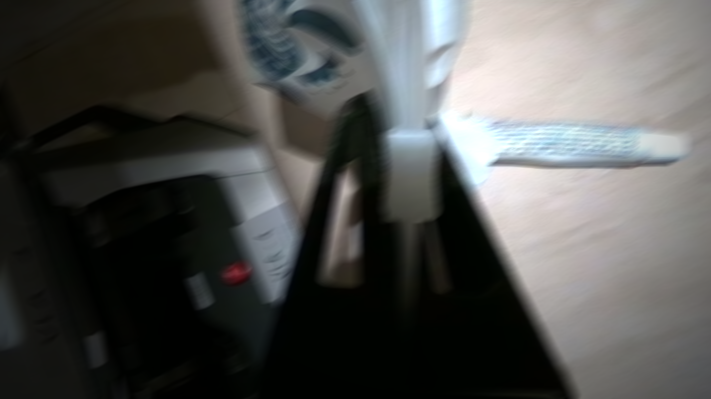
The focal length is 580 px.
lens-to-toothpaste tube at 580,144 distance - 8 inches.
